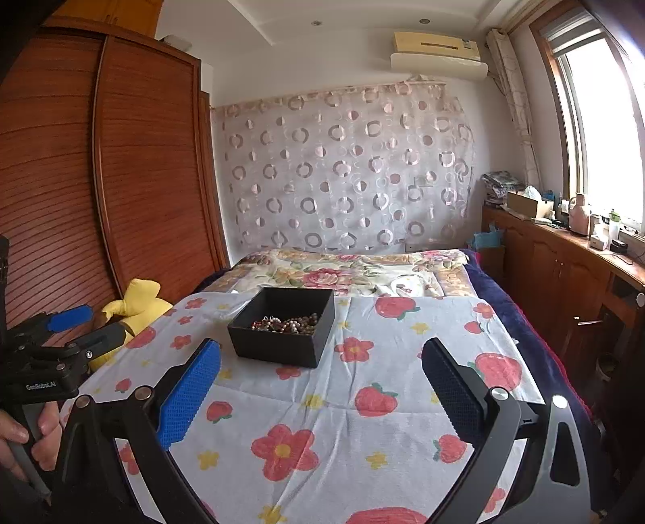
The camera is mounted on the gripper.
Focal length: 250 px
Q: Compare the depth of point <290, 265> and point <415, 366>; which is closer to the camera?
A: Point <415, 366>.
Q: How much distance lies between point <400, 168> and point <290, 265>, point to point?
A: 1.279 m.
Q: Would you say point <229, 367> or point <348, 158> is farther from the camera?
A: Point <348, 158>.
Q: the depth at point <272, 459>?
A: 0.190 m.
Q: Which is closest to the camera between point <446, 438> and point <400, 168>?
A: Point <446, 438>.
